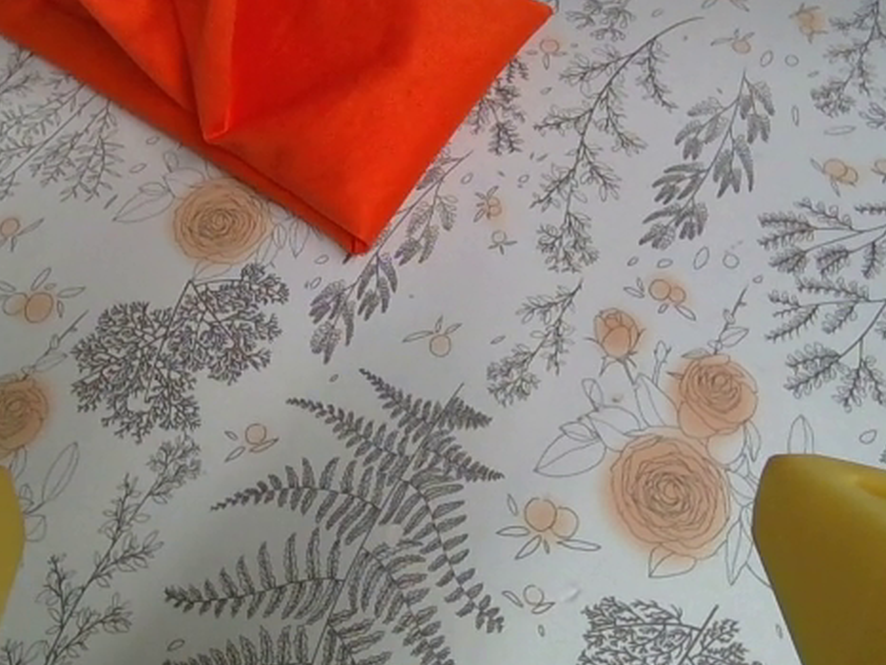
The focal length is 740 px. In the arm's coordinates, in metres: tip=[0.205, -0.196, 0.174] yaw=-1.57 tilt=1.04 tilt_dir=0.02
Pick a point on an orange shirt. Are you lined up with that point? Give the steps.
Orange shirt: pixel (348, 33)
Going straight down, the gripper lands at: (406, 621)
Gap right in the picture ≈ -0.016 m
Gap up in the picture ≈ 0.223 m
Picture right, in the arm's axes = (cos(yaw), sin(yaw)) = (cos(-1.57), sin(-1.57)) = (0.001, -1.000)
Picture up, in the arm's axes = (-sin(yaw), cos(yaw)) = (1.000, 0.001)
Move = gap right × picture right + gap up × picture up = -0.016 × (0.001, -1.000) + 0.223 × (1.000, 0.001) = (0.223, 0.016) m
Target = tip + move = (0.205, -0.196) + (0.223, 0.016) = (0.428, -0.180) m
Length of the move = √(0.223² + 0.016²) = 0.224 m
Lined up (within 0.02 m)? 0.224 ≥ 0.02, so no
